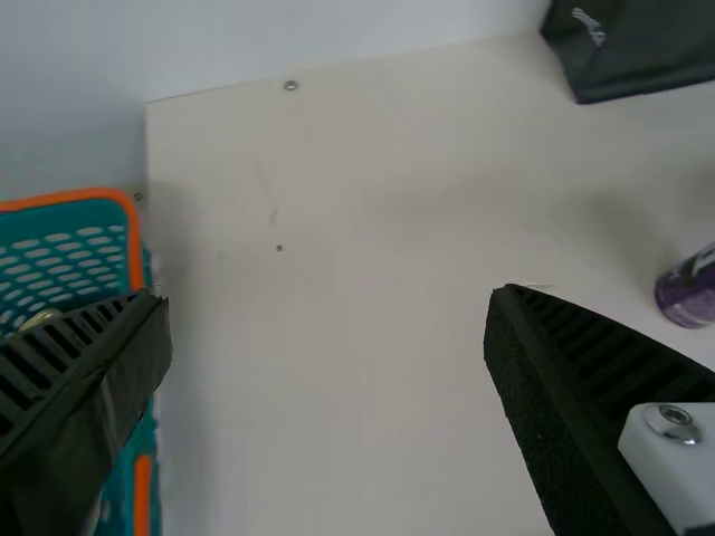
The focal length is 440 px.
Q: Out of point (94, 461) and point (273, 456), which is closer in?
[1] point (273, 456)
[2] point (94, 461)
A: [2] point (94, 461)
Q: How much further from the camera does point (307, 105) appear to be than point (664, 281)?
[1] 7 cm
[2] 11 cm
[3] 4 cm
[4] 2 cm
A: [2] 11 cm
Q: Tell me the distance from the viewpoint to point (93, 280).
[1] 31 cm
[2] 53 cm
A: [2] 53 cm
